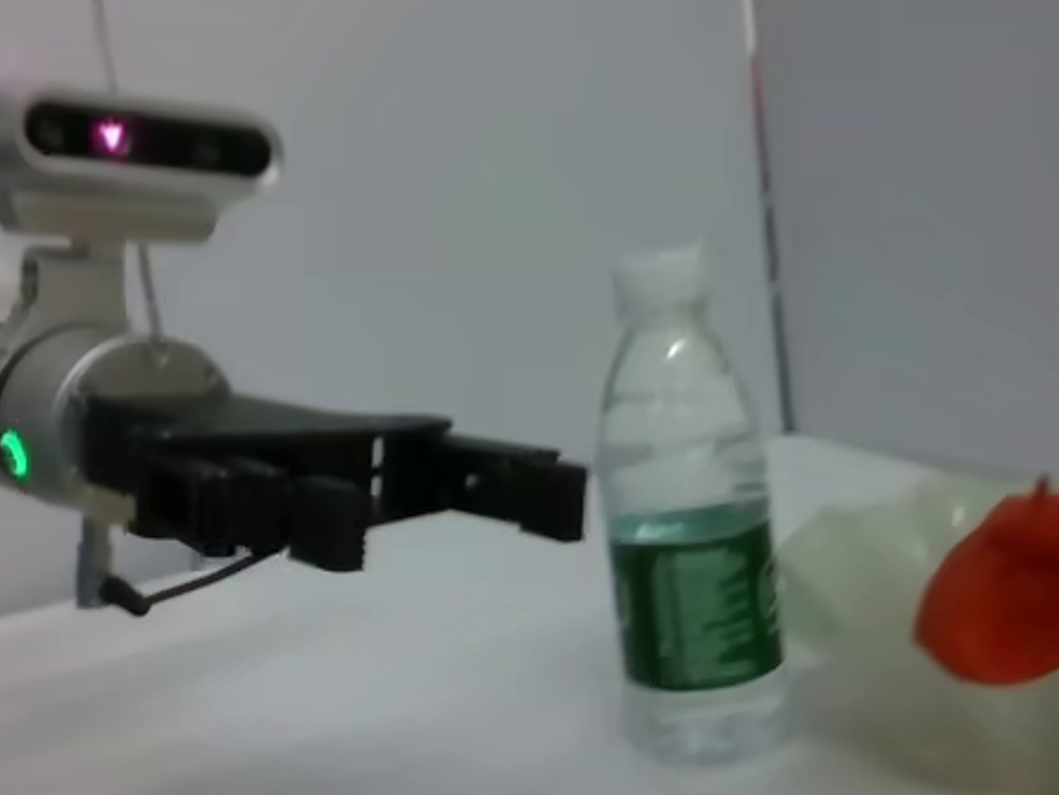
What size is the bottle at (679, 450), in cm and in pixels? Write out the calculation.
True size ≈ 18.0 cm
Endpoints: (657, 252), (714, 763)
Size in the image = √((714 - 657)² + (763 - 252)²) = 514 px
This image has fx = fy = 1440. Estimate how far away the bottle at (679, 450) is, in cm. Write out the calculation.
Distance = focal length · true size / size in the image = 1440 · 18.0 / 514 = 50.4 cm
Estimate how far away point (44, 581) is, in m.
0.845
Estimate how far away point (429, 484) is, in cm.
39.7
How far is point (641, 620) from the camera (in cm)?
50.2
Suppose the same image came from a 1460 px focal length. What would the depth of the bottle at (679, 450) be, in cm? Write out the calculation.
Distance = focal length · true size / size in the image = 1460 · 18.0 / 514 = 51.1 cm
